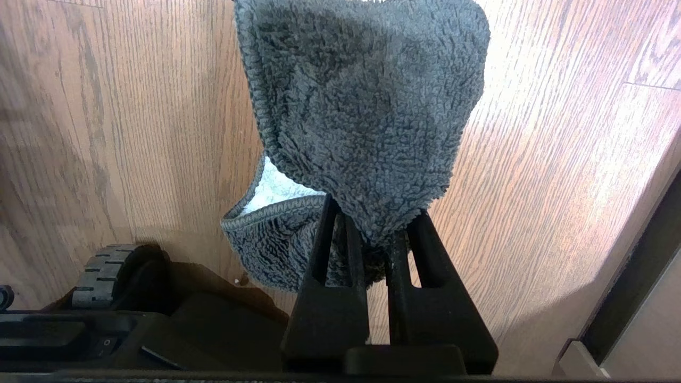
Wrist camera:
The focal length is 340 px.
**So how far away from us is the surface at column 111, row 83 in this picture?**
41.2 cm.

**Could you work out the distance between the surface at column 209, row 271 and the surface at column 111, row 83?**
28.0 cm.

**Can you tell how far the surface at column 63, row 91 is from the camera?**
41.8 cm.

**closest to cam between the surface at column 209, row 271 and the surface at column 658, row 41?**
The surface at column 658, row 41.

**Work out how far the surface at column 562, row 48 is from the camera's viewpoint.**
38.4 cm.

